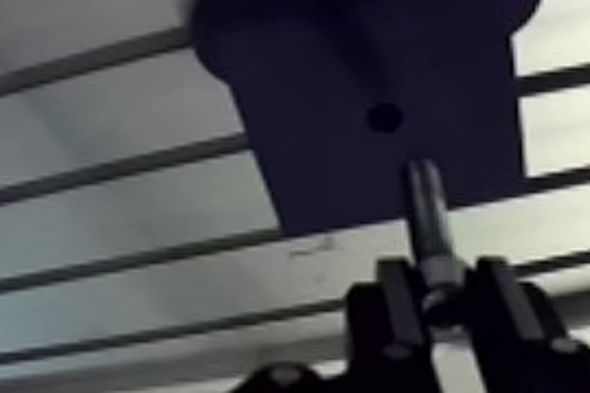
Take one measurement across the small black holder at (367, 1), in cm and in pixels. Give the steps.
True span ~ 7.5 cm
Opposite edges: (231, 86), (515, 29)
Span in pixels = sqrt((515 - 231)**2 + (86 - 29)**2) = 290 px
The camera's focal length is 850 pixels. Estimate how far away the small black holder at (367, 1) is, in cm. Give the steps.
Distance from the camera = focal length * true span / span in pixels = 850 * 7.5 / 290 = 22.0 cm
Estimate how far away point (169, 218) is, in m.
0.344
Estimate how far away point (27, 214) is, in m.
0.343
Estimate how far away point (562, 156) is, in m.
0.324
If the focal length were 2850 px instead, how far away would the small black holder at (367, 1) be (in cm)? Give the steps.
Distance from the camera = focal length * true span / span in pixels = 2850 * 7.5 / 290 = 73.7 cm
